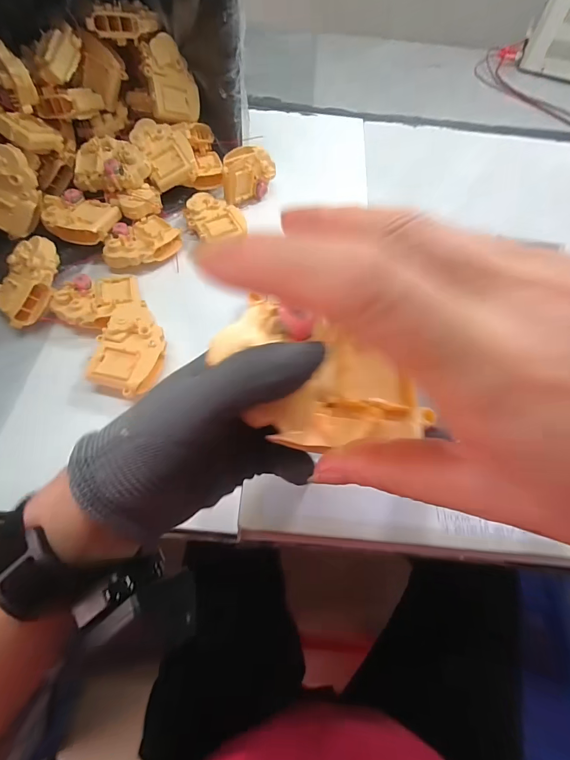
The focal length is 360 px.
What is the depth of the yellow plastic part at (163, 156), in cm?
49.1
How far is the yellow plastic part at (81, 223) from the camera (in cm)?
45.4
